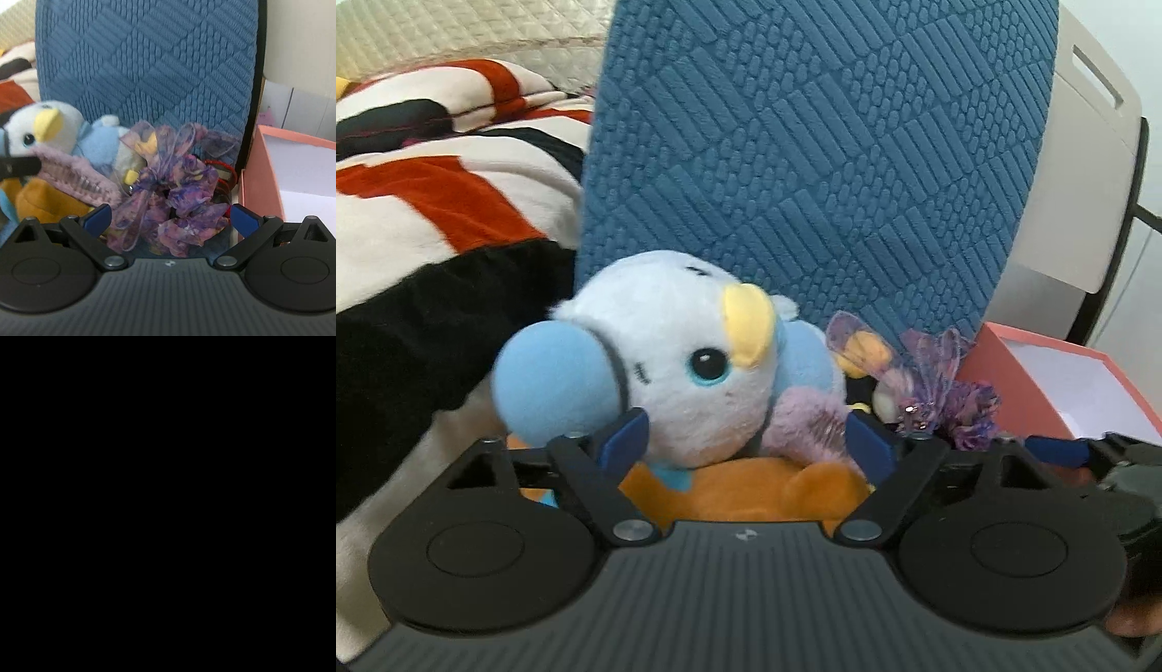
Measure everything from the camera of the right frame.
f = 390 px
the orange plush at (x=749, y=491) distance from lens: 7.0 inches
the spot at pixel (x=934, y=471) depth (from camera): 3.3 inches
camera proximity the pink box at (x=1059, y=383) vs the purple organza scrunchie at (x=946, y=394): the purple organza scrunchie
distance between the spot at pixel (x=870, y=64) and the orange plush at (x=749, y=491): 12.0 inches
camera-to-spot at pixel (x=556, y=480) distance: 3.5 inches
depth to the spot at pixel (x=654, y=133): 9.7 inches
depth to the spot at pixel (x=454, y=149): 10.4 inches
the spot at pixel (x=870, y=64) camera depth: 9.2 inches
